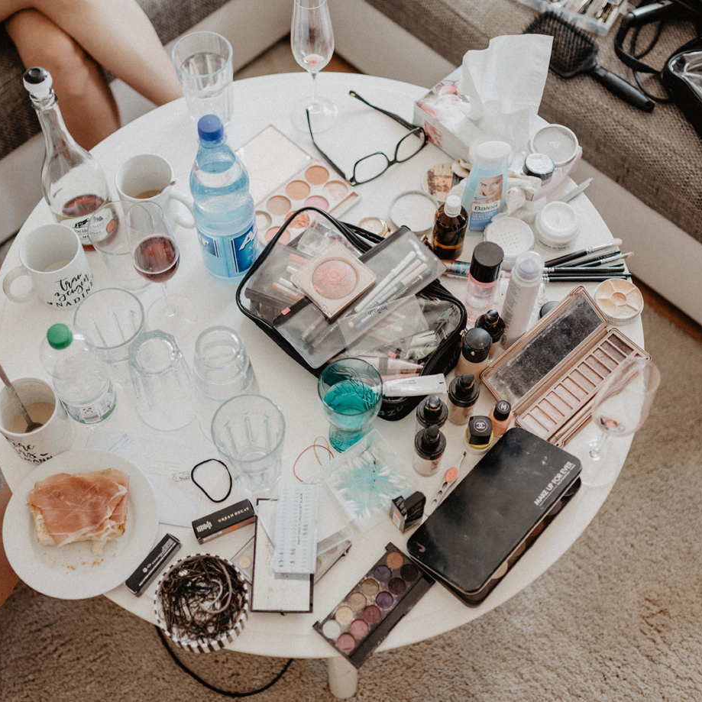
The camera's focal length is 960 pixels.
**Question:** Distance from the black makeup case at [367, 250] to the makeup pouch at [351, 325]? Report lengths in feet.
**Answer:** 0.4

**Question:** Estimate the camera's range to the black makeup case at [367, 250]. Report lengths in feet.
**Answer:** 4.2

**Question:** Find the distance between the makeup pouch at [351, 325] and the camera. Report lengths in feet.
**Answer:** 4.0

